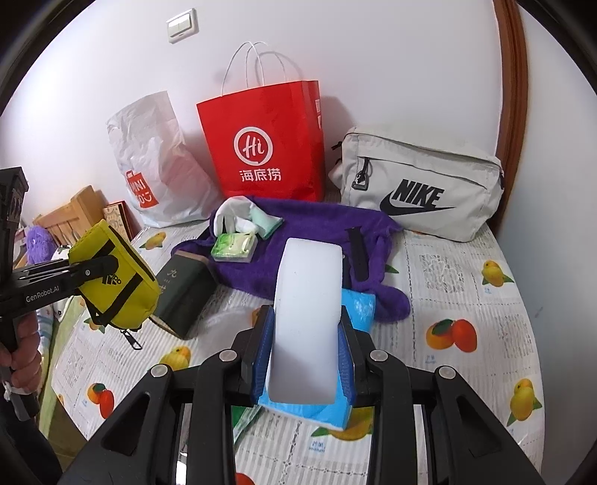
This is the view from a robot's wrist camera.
1. Quick one: depth of the spot at column 181, row 388?
1) 13 cm
2) 60 cm
3) 28 cm
4) 6 cm
4)
2. Quick one: depth of the spot at column 436, row 240?
1) 26 cm
2) 39 cm
3) 60 cm
2)
3. Quick one: depth of the spot at column 125, row 150?
1) 35 cm
2) 16 cm
1)
4. Quick one: depth of the spot at column 464, row 257?
1) 18 cm
2) 35 cm
2)
5. Quick one: depth of the spot at column 413, row 288?
1) 53 cm
2) 19 cm
3) 88 cm
4) 32 cm
4)
6. Quick one: depth of the spot at column 292, row 351?
1) 19 cm
2) 5 cm
3) 10 cm
3)
